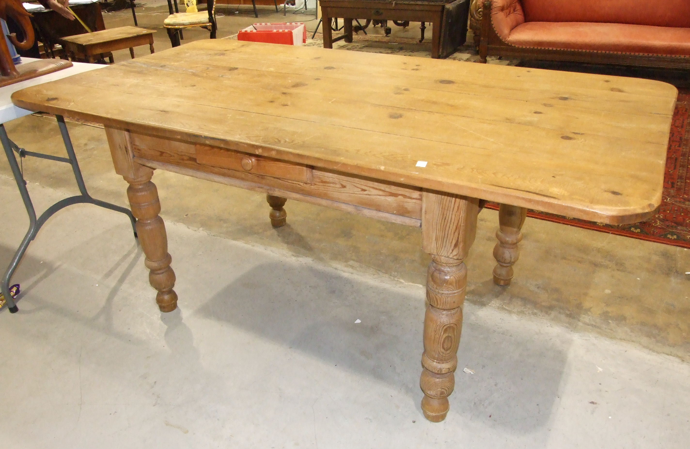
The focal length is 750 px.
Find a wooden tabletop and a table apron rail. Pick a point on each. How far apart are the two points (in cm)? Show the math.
Wooden tabletop: at (399, 121), depth ≈ 207.4 cm
Table apron rail: at (283, 178), depth ≈ 212.5 cm
Offset across the image ≈ 36.0 cm
Depth offset = 212.5 − 207.4 = 5.1 cm
Total distance = √(offset across the image² + depth offset²) = √(36.0² + 5.1²) = 36.4 cm
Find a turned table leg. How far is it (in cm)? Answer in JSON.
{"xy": [444, 292], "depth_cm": 206.1}
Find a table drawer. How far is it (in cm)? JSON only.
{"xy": [252, 163], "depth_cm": 212.5}
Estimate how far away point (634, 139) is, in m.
1.921
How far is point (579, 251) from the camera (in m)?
3.056
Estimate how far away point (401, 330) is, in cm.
264.1
